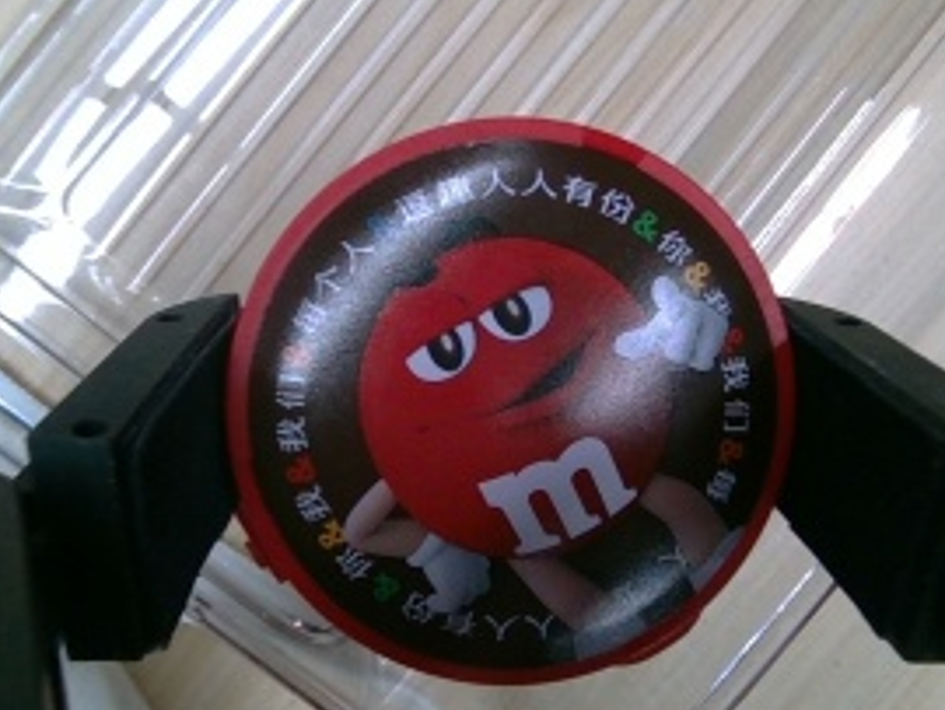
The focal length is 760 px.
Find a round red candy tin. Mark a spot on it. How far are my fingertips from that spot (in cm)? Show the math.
Where the fingertips would meet: pixel (512, 360), depth ≈ 11.2 cm
Round red candy tin: pixel (512, 372), depth ≈ 8.2 cm
Ahead = object depth − fingertip depth = 8.2 − 11.2 = -3.0 cm
Right of the fingertips ≈ -0.3 cm
Down from the fingertips ≈ 0.1 cm
Total distance = √(ahead² + right² + down²) = √((-3.0)² + (-0.3)² + 0.1²) = 3.0 cm
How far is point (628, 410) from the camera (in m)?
0.083
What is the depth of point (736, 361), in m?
0.084
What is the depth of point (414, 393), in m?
0.082
